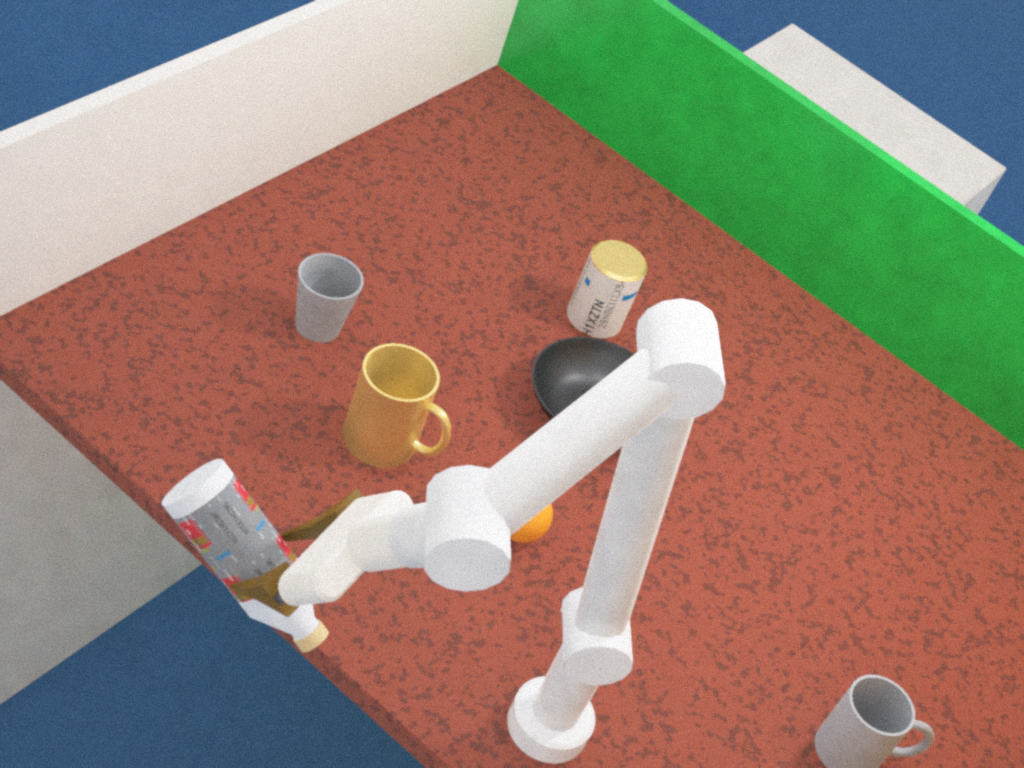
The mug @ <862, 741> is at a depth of 1.71 metres.
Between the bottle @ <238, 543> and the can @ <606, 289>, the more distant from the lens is the can.
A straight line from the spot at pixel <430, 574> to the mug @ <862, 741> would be 0.67 metres long.
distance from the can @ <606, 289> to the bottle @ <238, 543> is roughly 0.75 metres
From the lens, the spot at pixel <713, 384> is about 1.28 metres away.
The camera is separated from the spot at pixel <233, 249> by 2.05 metres.
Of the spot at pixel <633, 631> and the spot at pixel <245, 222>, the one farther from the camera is the spot at pixel <245, 222>.
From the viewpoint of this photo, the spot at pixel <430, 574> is 1.24 metres away.
